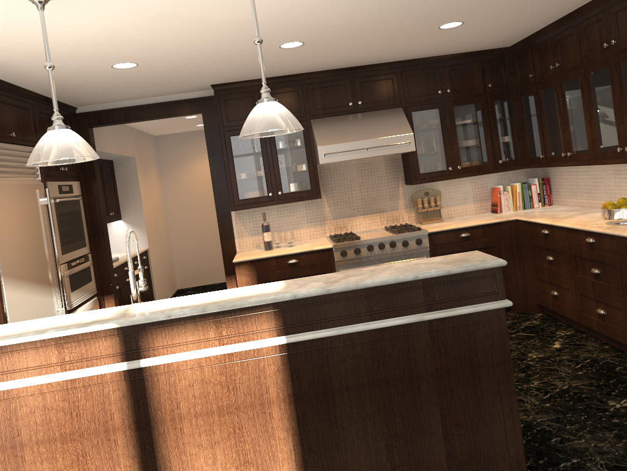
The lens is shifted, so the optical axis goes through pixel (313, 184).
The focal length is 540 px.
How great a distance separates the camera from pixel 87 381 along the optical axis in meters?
2.29

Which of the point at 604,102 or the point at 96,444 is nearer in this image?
the point at 96,444

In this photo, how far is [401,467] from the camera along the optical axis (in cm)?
240

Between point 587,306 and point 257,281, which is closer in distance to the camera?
point 587,306

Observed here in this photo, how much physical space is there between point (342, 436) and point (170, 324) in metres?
0.90

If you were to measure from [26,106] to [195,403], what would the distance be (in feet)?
10.3

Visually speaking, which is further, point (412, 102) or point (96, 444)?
point (412, 102)

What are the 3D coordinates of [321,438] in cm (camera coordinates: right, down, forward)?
(3, 112, 238)

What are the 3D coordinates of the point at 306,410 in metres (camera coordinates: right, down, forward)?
(-0.03, 0.99, 2.37)

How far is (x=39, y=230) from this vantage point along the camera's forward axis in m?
4.26

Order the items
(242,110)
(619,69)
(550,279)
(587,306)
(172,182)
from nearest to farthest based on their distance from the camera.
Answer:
(619,69), (587,306), (550,279), (242,110), (172,182)

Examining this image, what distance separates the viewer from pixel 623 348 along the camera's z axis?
3932mm

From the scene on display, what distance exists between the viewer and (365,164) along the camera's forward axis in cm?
572

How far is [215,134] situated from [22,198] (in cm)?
203

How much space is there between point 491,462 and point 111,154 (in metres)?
5.42

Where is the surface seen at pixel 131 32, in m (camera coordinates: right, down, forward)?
(-1.11, -0.92, 3.28)

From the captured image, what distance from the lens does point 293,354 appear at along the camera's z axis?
2.36 metres

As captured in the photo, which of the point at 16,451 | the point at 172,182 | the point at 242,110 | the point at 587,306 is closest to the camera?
the point at 16,451

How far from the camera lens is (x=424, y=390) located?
2411 millimetres

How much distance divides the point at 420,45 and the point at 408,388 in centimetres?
327

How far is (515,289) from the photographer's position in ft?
17.1

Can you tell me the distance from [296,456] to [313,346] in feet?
1.60

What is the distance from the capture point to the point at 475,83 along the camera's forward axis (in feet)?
18.1
